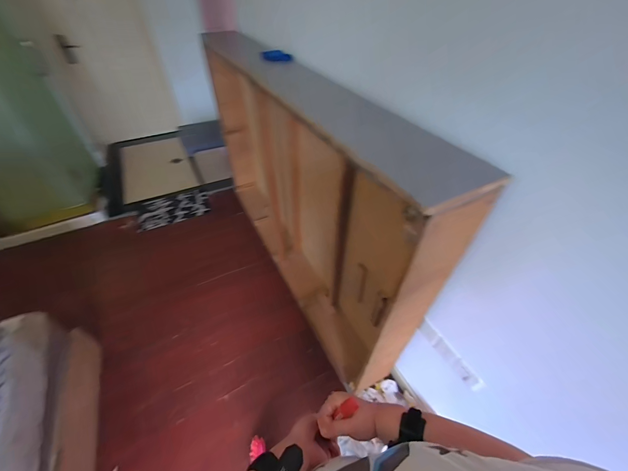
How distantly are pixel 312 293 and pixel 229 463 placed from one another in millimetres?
1028

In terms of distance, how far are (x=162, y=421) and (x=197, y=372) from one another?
273 millimetres

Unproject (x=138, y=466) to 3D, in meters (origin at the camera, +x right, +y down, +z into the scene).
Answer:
(-0.809, 1.060, 1.221)

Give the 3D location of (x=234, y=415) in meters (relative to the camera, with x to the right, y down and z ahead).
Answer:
(-0.476, 1.081, 1.592)

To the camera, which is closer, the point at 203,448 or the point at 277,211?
the point at 203,448

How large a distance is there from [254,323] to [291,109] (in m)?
1.491

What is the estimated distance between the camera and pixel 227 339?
69.29 inches

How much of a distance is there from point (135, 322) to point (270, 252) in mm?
937

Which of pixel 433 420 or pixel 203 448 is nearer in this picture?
pixel 433 420

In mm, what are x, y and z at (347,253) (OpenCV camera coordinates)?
(164, 87, 1295)

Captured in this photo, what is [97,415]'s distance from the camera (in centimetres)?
122.6

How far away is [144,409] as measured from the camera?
135.8cm

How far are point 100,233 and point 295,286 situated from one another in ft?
5.510

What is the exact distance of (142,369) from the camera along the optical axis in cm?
145.0

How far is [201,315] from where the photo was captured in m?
1.770

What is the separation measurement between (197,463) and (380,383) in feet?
3.415

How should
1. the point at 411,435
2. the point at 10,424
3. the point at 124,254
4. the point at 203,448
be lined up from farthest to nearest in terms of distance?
1. the point at 124,254
2. the point at 203,448
3. the point at 10,424
4. the point at 411,435

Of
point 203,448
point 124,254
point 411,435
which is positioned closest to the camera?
point 411,435

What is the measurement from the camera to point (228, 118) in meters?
2.113

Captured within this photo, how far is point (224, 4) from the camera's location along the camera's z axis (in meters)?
1.754

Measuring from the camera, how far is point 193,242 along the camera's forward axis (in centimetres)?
198.6

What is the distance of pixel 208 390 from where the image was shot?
5.158ft

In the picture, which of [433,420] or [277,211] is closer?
[433,420]
